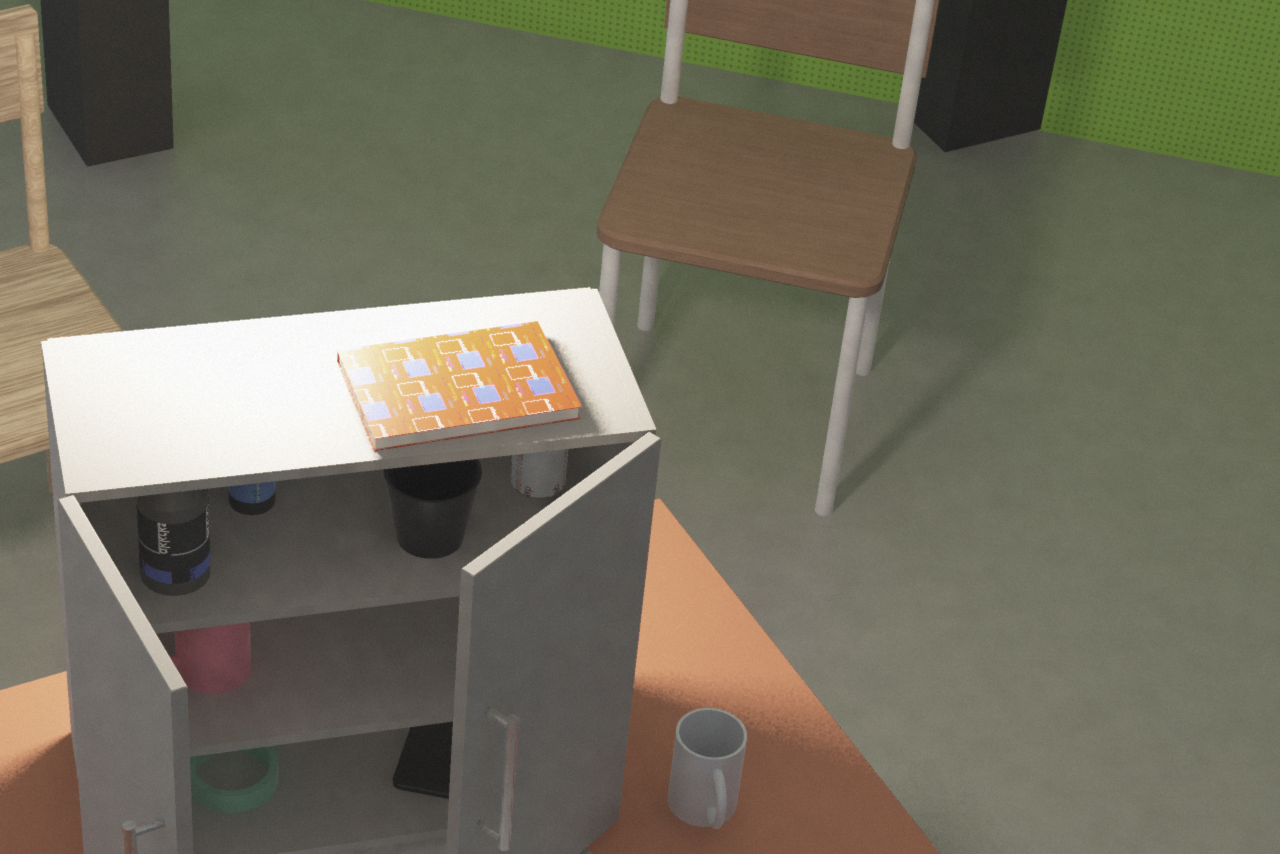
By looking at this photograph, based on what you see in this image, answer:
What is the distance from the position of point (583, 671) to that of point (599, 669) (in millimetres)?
29

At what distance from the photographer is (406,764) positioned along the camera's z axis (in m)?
2.710

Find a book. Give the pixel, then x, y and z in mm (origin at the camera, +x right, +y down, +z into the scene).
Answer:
(457, 385), at (-164, -37, 2394)

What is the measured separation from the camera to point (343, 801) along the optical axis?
2.676 meters

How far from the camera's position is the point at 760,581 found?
411.4 cm

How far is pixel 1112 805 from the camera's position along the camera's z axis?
12.495 ft

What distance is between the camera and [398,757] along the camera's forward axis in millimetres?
2728

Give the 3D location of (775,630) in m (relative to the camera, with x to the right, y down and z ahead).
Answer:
(0.205, 0.307, 4.032)

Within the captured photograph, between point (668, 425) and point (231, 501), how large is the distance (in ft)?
6.349

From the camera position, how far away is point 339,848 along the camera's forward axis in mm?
2635

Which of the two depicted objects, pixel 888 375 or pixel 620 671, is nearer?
pixel 620 671

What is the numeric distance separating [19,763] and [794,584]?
1665mm

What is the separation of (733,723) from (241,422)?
63.8cm

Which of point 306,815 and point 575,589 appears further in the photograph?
point 306,815

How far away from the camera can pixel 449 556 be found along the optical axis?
2.482m

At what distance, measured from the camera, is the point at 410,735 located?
2.742 meters

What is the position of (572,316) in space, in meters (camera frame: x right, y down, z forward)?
(-0.063, -0.104, 2.511)

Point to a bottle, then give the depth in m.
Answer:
(174,541), 2.370 m

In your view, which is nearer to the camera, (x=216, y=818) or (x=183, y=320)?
(x=216, y=818)
